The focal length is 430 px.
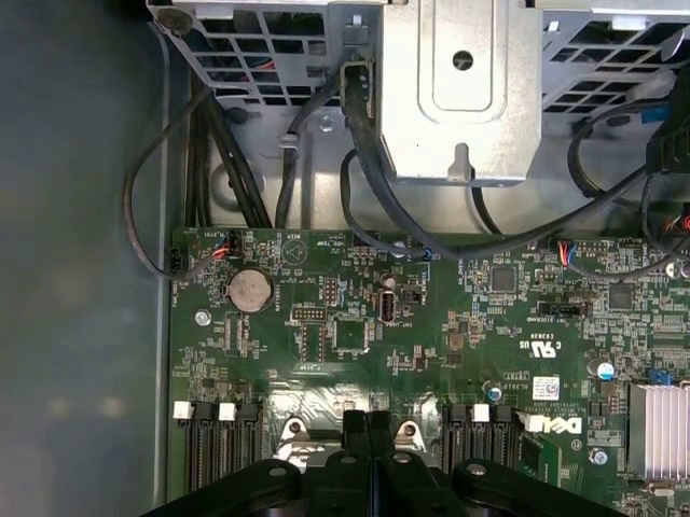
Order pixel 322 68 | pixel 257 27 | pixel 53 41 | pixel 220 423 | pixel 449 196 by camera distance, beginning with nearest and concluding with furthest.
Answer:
pixel 53 41 → pixel 257 27 → pixel 322 68 → pixel 220 423 → pixel 449 196

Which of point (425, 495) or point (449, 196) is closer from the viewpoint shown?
point (425, 495)

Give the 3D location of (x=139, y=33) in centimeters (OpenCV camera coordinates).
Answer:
(-8.4, -9.5, 17.6)

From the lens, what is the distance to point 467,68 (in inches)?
5.03

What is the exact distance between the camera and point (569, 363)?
0.208 m

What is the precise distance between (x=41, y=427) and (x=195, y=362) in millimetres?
86

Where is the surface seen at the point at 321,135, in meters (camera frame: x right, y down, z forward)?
(-0.011, -0.067, 0.223)

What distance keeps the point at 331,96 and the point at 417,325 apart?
115 millimetres

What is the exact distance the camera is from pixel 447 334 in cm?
20.8

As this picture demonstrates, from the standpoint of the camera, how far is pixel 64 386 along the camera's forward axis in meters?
0.134

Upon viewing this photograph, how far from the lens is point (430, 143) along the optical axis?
127 millimetres

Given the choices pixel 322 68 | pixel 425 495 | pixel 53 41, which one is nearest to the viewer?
pixel 425 495

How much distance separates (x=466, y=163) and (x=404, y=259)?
0.086 m

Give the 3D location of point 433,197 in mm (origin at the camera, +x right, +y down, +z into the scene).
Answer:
(48, -34, 223)

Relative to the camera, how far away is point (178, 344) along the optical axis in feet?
0.684

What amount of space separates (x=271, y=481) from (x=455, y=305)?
0.132 meters

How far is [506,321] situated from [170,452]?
17.5cm

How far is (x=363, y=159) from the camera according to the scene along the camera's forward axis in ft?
0.460

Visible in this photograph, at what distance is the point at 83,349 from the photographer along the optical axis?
0.144 metres

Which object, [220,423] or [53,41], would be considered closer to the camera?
[53,41]

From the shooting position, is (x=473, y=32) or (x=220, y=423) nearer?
(x=473, y=32)

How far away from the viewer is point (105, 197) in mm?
155

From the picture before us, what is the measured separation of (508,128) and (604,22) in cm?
5.2
